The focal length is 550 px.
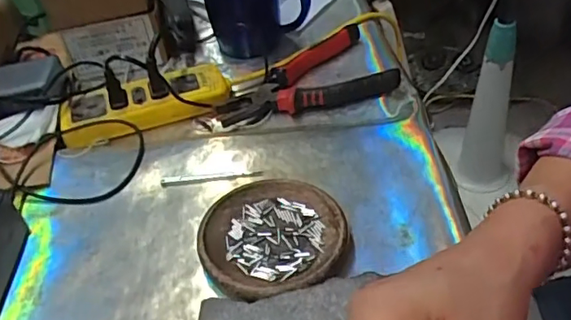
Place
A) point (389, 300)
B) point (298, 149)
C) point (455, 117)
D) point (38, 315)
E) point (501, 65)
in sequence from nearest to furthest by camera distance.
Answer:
point (389, 300) → point (38, 315) → point (298, 149) → point (501, 65) → point (455, 117)

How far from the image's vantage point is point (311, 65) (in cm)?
62.4

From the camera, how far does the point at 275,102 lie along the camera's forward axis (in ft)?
1.866

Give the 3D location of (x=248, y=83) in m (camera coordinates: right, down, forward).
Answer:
(-0.042, -0.087, 0.615)

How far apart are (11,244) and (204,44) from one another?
0.317m

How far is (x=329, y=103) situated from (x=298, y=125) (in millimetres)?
46

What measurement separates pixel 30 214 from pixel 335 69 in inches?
14.04

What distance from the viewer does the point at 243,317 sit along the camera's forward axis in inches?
13.10

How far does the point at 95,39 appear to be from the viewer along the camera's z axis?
0.617 meters

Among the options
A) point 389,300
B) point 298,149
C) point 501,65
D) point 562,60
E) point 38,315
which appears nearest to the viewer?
point 389,300

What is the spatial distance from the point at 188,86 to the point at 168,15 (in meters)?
0.109

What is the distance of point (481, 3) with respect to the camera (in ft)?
5.405

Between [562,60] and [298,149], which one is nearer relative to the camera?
[298,149]

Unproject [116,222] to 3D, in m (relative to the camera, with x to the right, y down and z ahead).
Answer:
(-0.148, 0.054, 0.476)

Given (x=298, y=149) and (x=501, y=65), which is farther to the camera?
(x=501, y=65)

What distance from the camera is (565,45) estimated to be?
1445mm

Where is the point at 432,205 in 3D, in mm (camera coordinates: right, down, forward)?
(121, 37, 449)

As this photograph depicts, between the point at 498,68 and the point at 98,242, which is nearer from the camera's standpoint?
the point at 98,242

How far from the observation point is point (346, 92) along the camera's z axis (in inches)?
22.67

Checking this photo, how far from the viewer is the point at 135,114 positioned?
55.6 centimetres

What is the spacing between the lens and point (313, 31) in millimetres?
703

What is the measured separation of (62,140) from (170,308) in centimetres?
23.4

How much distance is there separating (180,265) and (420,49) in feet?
3.915
